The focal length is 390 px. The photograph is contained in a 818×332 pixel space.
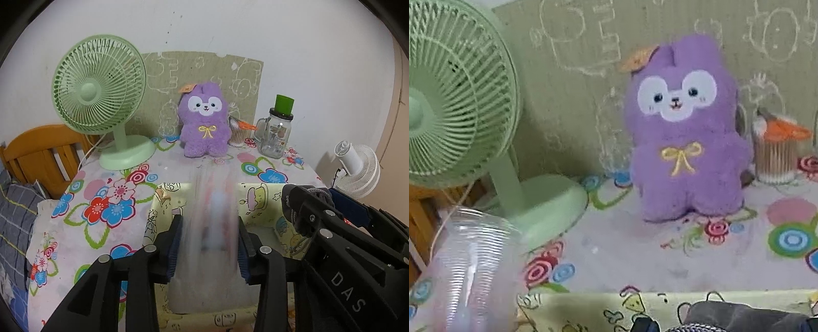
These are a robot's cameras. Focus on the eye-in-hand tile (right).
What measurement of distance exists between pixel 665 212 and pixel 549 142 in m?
0.255

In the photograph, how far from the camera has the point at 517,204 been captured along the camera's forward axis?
0.517 meters

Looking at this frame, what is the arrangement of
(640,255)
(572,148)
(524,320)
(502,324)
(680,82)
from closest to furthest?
(502,324) → (524,320) → (640,255) → (680,82) → (572,148)

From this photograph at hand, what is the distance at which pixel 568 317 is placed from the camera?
9.06 inches

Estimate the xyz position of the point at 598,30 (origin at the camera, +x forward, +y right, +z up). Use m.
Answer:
(0.519, -0.029, 0.186)

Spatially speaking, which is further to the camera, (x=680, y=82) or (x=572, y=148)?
(x=572, y=148)

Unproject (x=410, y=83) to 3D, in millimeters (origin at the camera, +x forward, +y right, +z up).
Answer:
(344, -204, 86)

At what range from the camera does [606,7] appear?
502mm

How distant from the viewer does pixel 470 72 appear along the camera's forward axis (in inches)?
13.75

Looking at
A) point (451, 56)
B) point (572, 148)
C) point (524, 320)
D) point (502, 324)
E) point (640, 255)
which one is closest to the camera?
point (502, 324)

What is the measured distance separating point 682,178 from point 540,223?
0.190 metres

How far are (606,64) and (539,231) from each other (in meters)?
0.240

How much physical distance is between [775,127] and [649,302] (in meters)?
0.293

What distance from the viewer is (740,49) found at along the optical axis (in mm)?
479

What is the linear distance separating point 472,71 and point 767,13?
1.159 ft

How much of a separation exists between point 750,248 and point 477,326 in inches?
12.34

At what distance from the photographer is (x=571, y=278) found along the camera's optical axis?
40.1 centimetres

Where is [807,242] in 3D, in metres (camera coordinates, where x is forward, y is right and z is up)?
(0.348, 0.191, -0.074)

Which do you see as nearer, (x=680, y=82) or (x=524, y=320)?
(x=524, y=320)

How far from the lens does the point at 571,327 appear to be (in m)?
0.233

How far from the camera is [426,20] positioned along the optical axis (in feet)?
1.075

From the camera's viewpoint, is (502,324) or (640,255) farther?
(640,255)

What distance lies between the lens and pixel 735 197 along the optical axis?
420 millimetres
